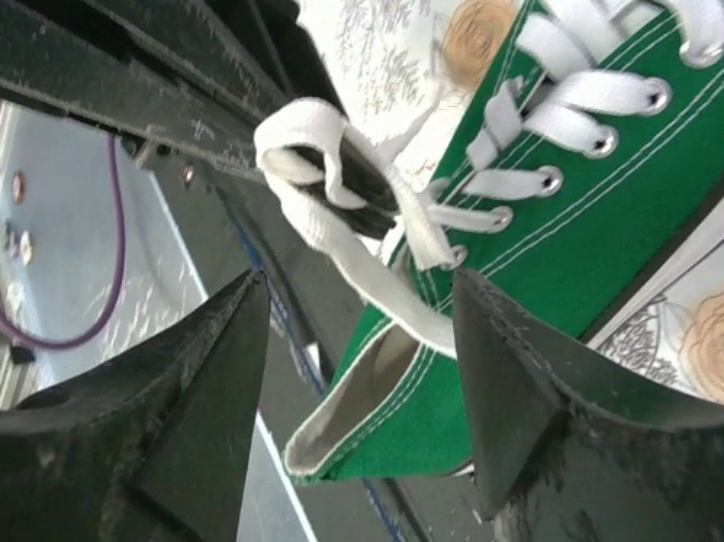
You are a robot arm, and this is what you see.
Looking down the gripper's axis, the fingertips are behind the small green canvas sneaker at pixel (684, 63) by 5 cm.
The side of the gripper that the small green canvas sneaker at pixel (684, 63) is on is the right.
